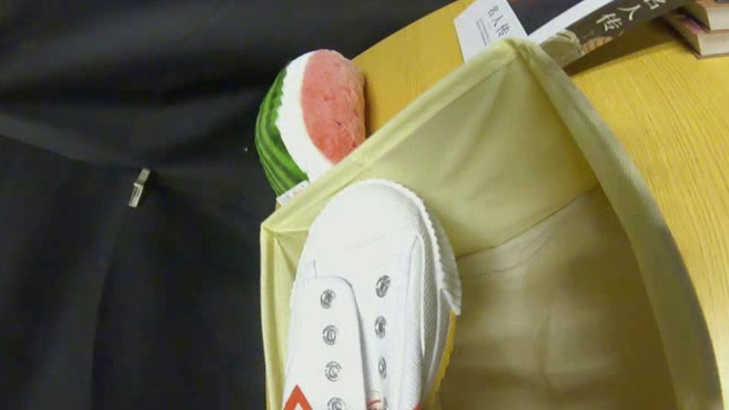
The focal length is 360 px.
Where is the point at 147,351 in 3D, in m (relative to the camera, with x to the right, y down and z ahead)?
(-0.554, 0.373, 0.716)

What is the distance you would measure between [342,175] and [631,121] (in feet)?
0.838

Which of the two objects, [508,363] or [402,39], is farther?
[402,39]

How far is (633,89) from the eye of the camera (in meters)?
0.256

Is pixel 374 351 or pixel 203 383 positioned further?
pixel 203 383

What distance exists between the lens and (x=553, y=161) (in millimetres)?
195

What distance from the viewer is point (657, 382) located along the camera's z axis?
159 mm

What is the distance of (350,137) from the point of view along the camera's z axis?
1.500 feet

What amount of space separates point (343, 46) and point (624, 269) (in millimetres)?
696

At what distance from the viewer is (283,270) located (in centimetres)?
24.2

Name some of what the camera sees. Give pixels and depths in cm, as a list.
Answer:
- watermelon-slice toy (314, 120): 44.0 cm
- white canvas shoe (365, 303): 14.7 cm

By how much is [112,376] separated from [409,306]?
89.5 cm

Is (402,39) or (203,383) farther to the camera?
(203,383)

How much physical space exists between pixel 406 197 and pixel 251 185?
98.4 cm

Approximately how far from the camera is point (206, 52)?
67.8 centimetres

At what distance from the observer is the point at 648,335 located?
0.590 ft

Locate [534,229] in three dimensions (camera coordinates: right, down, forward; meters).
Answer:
(0.138, 0.019, 0.274)

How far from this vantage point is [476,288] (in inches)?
11.91
